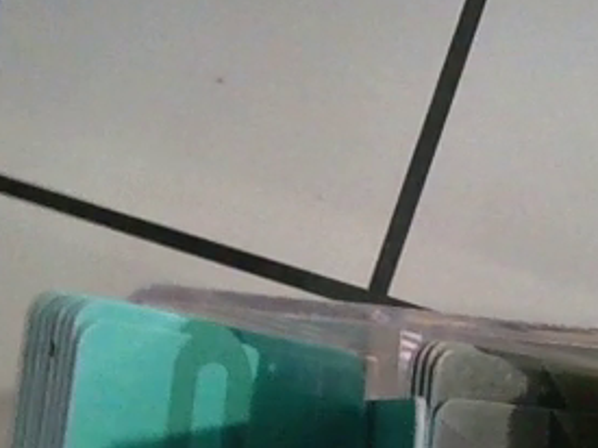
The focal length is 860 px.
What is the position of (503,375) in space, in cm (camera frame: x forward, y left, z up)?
(10.2, -2.5, -1.8)

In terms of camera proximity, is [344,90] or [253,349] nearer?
[253,349]

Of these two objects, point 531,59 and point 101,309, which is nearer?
point 101,309

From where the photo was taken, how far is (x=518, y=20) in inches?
6.65

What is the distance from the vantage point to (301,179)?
6.74 inches

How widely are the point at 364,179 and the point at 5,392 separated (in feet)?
0.271

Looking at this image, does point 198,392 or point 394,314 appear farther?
point 394,314

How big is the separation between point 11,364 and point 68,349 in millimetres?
95

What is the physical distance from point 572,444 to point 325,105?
9.3 cm

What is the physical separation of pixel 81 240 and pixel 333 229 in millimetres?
51

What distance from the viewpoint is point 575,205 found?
0.158 m

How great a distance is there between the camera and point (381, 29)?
0.175 metres

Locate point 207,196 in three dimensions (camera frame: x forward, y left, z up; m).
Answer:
(0.175, 0.018, 0.005)

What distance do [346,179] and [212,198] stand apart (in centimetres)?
2.7

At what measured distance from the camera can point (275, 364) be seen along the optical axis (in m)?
0.107

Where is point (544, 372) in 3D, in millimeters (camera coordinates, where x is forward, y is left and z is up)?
(103, -30, -18)

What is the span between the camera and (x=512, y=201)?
6.33 inches

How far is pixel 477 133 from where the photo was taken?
0.543 ft

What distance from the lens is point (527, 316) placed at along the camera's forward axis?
0.155m

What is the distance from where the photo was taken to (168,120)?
18.0 cm

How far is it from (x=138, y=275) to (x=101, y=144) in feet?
0.094
